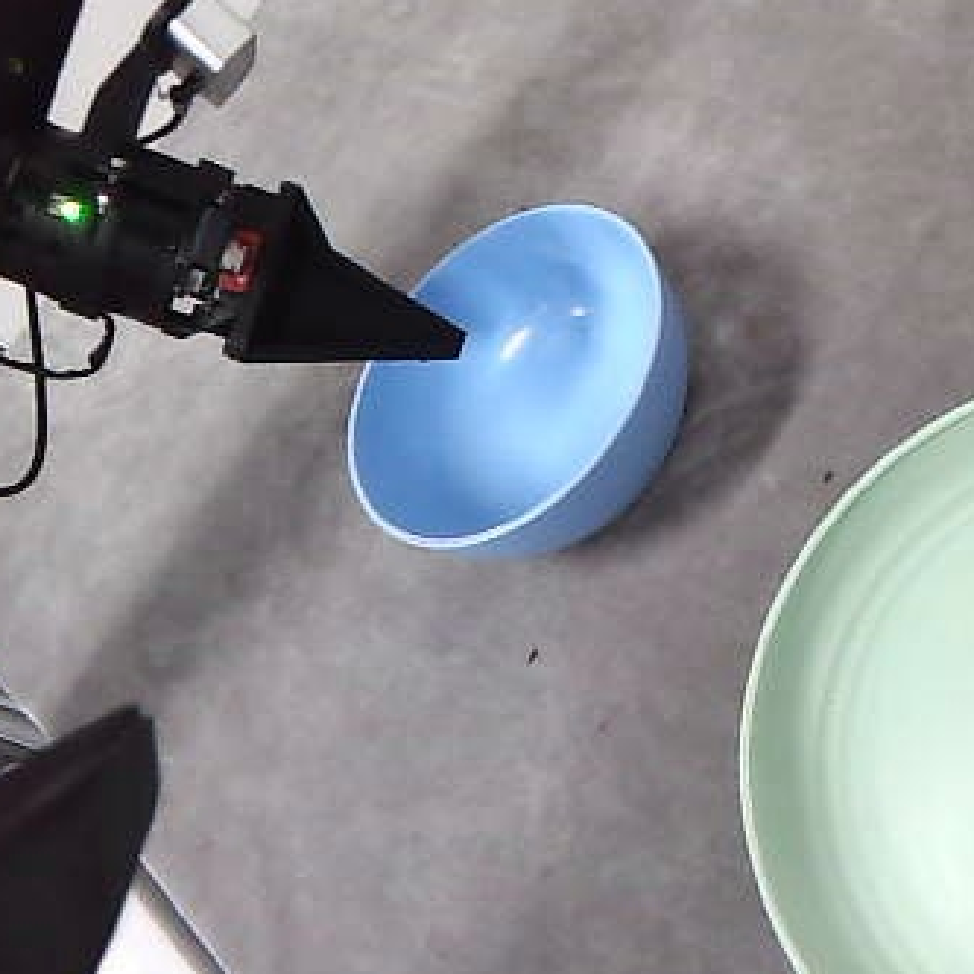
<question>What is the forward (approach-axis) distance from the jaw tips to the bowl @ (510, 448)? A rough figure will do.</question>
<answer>0.36 metres.</answer>
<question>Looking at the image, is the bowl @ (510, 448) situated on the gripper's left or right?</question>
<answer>Left.</answer>
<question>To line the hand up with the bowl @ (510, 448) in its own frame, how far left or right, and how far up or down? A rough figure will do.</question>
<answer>0.05 metres left, 0.11 metres down.</answer>
